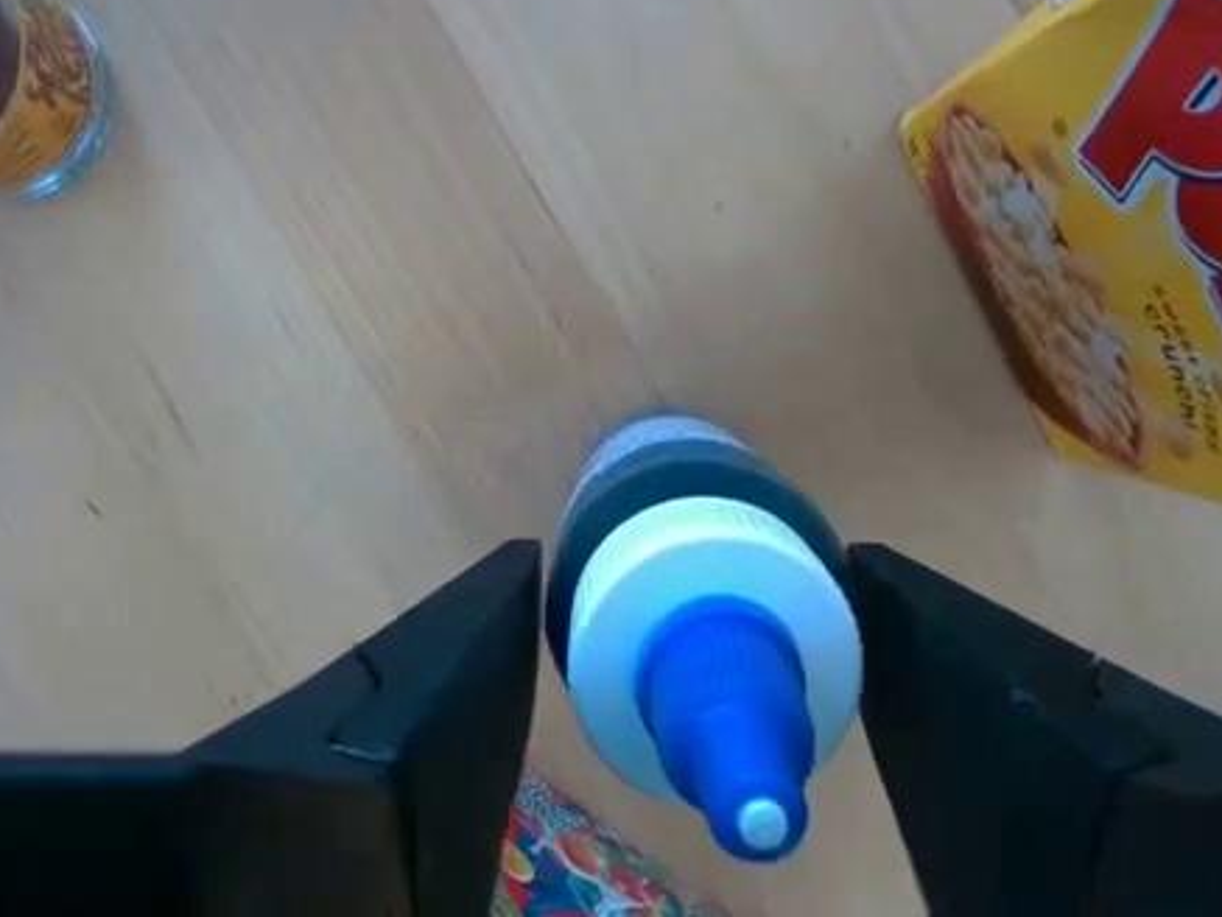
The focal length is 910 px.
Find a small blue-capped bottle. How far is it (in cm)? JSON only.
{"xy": [700, 613], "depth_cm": 7.8}
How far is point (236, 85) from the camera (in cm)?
17.0
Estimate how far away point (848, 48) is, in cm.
16.9
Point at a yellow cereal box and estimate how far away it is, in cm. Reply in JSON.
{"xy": [1203, 160], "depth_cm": 10.0}
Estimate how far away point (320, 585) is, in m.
0.177
